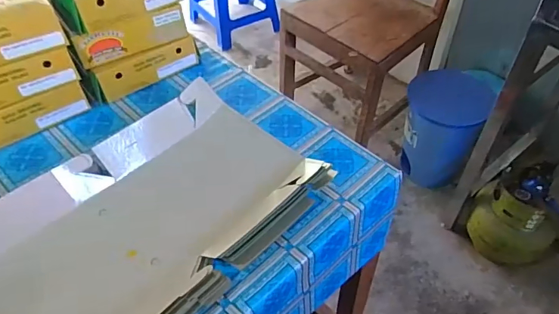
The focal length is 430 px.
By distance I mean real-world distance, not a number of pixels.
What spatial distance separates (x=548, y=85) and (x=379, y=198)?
106.4 cm

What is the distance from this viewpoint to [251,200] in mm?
534

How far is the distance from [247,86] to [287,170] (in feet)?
0.656

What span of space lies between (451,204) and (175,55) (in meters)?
0.945

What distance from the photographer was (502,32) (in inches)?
59.67

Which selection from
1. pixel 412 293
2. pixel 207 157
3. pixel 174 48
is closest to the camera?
pixel 207 157

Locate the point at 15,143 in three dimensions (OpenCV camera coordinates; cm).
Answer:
(-34.4, -1.5, 61.5)

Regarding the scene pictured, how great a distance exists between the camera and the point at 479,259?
3.964 ft

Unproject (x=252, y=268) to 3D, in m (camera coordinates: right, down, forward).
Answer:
(-0.029, 0.124, 0.474)

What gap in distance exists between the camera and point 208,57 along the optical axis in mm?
740

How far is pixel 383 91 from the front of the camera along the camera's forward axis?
1.789 metres

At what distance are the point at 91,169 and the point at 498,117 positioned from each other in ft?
2.984

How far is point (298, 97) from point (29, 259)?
1376mm

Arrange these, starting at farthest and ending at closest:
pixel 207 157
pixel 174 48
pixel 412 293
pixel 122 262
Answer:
pixel 412 293 > pixel 174 48 > pixel 207 157 > pixel 122 262

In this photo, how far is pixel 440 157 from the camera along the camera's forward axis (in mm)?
1346

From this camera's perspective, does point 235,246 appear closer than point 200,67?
Yes

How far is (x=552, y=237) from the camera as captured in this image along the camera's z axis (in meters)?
1.098

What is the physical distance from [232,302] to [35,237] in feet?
0.755

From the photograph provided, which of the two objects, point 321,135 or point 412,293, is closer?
point 321,135

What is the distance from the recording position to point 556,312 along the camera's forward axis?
1088 mm

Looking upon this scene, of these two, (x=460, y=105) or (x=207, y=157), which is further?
(x=460, y=105)

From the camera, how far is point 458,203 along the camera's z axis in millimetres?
1235

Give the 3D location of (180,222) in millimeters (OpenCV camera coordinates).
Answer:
(-116, 79, 523)
